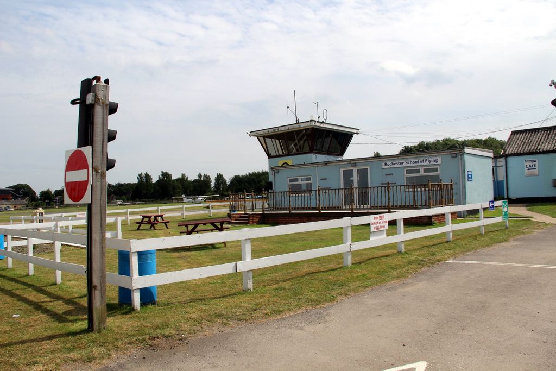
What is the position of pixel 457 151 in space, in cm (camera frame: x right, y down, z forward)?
(798, -150, 1959)

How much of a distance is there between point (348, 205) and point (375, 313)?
54.4ft

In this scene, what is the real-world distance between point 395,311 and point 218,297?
106 inches

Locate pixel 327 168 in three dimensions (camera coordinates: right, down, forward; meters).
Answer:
(2.69, -0.94, 23.88)

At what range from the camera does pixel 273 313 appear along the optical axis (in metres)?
6.05

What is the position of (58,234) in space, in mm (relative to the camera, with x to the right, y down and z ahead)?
(-4032, 897, 8086)

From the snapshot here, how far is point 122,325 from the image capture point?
18.1ft

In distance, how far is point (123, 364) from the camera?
438 centimetres

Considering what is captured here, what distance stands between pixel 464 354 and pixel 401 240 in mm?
6169

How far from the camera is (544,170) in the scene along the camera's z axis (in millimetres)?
29797

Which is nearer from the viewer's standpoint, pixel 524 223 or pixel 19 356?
pixel 19 356

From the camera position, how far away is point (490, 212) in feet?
72.5

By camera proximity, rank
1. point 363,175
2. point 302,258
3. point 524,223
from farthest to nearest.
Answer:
1. point 363,175
2. point 524,223
3. point 302,258

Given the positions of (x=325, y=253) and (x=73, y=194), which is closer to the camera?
(x=73, y=194)

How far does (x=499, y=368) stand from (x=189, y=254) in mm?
9513

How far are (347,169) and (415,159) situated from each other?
3.73m

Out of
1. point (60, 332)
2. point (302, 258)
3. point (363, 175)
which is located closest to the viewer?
point (60, 332)

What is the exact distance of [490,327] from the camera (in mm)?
5156

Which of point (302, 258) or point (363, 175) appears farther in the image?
point (363, 175)

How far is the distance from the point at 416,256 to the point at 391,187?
11.3 m

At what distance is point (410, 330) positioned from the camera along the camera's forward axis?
5195mm

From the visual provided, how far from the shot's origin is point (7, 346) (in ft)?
16.1

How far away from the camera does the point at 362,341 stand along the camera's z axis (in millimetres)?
4883
